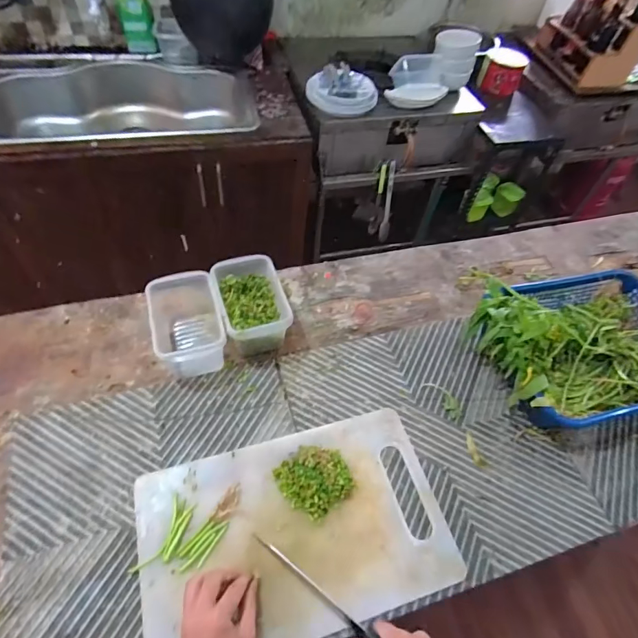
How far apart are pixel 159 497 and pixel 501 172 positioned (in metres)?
2.134

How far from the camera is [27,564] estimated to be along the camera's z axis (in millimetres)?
524

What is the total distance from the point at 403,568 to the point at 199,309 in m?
0.559

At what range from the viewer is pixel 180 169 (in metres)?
1.343

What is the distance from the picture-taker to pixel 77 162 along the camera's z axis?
1.263 meters

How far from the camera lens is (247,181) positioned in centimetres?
138.5

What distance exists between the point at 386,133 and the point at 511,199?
64.1 centimetres

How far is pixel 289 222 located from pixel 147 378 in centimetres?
96.1

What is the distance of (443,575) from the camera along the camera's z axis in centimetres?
54.9

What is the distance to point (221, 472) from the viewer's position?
23.82 inches

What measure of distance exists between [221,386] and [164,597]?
287 millimetres

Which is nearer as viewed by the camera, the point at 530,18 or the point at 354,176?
the point at 354,176

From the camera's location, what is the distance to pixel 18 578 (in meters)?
0.517

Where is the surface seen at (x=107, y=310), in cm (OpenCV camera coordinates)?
(-38.1, -1.5, 76.4)

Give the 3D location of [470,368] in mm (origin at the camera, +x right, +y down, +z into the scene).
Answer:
(263, 86, 736)

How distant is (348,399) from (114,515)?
1.205 feet

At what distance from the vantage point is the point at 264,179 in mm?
1393

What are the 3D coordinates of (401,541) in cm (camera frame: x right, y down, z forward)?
(11.0, 29.8, 56.9)

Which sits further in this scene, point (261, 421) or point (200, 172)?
point (200, 172)

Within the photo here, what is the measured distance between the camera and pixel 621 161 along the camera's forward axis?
5.725 feet

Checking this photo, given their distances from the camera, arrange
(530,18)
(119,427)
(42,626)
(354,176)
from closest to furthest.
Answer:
1. (42,626)
2. (119,427)
3. (354,176)
4. (530,18)

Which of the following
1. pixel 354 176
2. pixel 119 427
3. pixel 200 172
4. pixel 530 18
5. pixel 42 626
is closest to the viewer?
pixel 42 626

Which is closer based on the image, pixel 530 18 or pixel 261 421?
pixel 261 421
